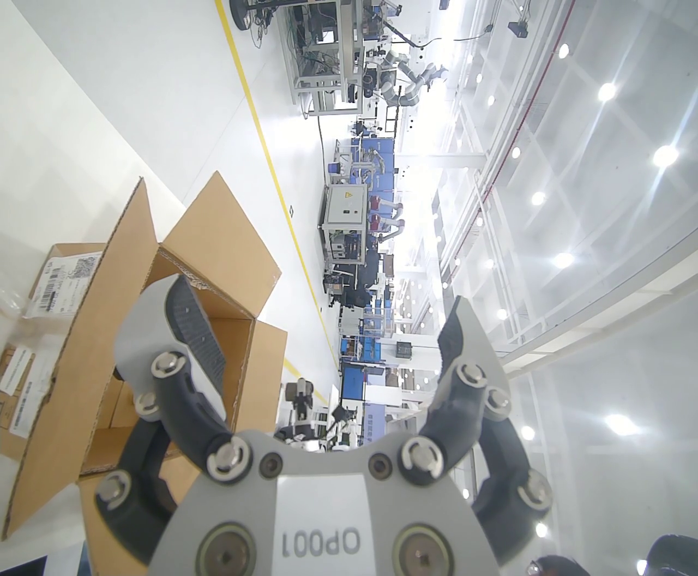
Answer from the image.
1. Does point [182, 263] or point [333, 121] sit farther from the camera?
point [333, 121]
2. Does point [409, 330] or point [390, 82] sit farther from the camera?
point [409, 330]
3. Does point [96, 238] or point [329, 265] sit farther from the camera?
point [329, 265]
4. i need the depth for point [277, 214]
2.86m
5. What is the true 3D distance from point [390, 82] to point [96, 238]?
4.20m
6. Give an estimate of the distance between point [333, 121] and point [409, 330].
5.74m
7. How distant is point [277, 214] from point [182, 263]?
2.66m
